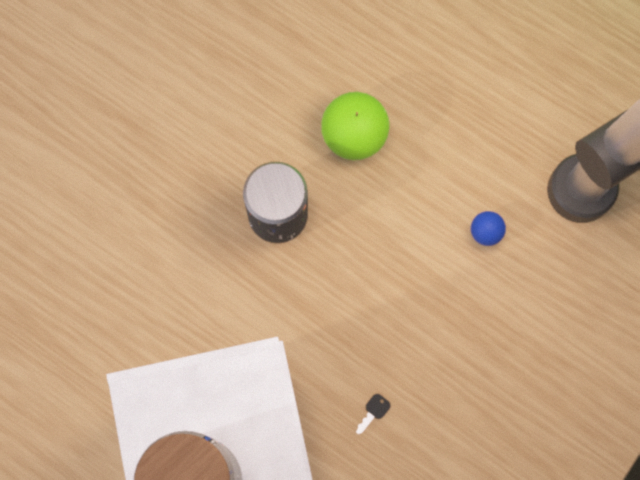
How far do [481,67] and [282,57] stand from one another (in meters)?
0.254

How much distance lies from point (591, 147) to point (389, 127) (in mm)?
268

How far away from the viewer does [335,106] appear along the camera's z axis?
4.342ft

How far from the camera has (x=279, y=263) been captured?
135.0 cm

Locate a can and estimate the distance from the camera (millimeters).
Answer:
(276, 201), 1253 millimeters

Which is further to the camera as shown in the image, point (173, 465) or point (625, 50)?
point (625, 50)

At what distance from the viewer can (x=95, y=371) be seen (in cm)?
131.9

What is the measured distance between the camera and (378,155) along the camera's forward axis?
4.530ft

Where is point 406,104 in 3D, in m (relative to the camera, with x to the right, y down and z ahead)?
(0.109, -0.171, 1.396)

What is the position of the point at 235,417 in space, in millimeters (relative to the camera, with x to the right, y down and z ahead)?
(-78, 165, 1026)

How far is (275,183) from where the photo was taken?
1.258 meters

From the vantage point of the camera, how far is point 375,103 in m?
1.326

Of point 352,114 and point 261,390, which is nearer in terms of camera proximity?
point 261,390

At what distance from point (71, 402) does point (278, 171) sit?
370 mm

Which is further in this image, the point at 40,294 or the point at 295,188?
the point at 40,294

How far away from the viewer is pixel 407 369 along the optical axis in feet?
4.339

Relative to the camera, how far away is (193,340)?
132.8 cm

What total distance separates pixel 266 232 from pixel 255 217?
2.04 inches
